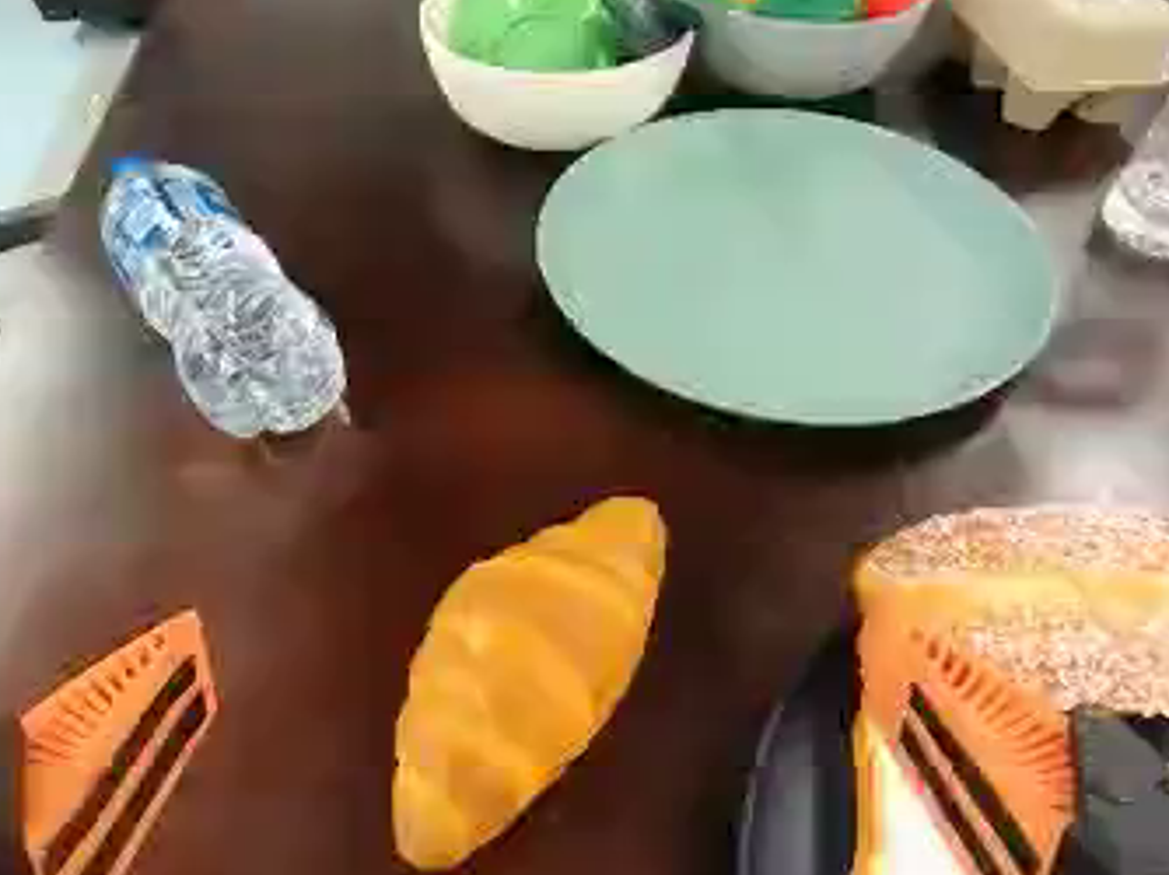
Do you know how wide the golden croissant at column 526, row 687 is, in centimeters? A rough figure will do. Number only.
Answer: 6
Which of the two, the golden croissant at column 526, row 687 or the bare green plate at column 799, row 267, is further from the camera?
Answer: bare green plate
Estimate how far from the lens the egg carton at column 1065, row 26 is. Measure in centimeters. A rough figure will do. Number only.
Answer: 48
